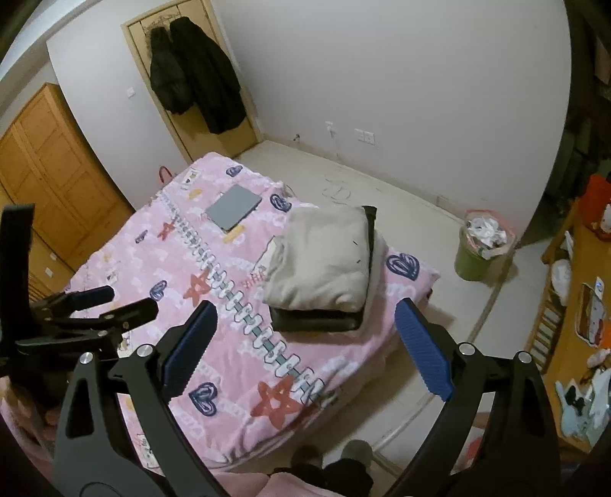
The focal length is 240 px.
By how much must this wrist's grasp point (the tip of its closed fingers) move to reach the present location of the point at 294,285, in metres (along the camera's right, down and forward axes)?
(-0.028, 0.066, 0.394)

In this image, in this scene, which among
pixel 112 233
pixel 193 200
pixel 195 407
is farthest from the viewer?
pixel 112 233

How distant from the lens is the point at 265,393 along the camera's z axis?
53.1 centimetres

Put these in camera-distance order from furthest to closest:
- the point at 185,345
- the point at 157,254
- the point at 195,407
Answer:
the point at 157,254
the point at 195,407
the point at 185,345

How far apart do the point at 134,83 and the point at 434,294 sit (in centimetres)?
283.1

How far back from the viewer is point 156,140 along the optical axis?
6.216 ft

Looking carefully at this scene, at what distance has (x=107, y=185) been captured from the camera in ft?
5.356

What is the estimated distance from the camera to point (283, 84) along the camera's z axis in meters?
1.767

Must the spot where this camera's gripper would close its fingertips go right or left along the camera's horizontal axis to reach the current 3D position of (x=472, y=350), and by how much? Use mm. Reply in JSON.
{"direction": "right", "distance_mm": 68}

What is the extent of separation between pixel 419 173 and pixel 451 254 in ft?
1.859

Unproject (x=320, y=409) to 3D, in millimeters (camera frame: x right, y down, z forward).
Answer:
(39, 472, 529)

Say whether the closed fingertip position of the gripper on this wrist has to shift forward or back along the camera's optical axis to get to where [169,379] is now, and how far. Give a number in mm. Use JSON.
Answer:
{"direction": "back", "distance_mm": 62}

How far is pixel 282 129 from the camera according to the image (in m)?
2.300

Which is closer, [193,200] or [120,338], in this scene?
[120,338]

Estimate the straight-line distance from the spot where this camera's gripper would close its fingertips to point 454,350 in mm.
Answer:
81

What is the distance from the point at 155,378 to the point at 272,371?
597mm

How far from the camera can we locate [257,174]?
48.94 inches

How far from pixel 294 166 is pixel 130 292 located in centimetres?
172.0

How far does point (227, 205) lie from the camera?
3.708 ft

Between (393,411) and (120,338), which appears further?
(393,411)

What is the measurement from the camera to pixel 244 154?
8.607 ft

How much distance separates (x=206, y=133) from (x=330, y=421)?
268.7 cm

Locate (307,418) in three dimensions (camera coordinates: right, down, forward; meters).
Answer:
(0.003, 0.496, 0.515)

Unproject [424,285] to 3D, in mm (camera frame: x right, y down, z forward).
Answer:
(347, 138, 628)

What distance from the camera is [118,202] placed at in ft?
5.863

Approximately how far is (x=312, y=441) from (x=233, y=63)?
3.102 m
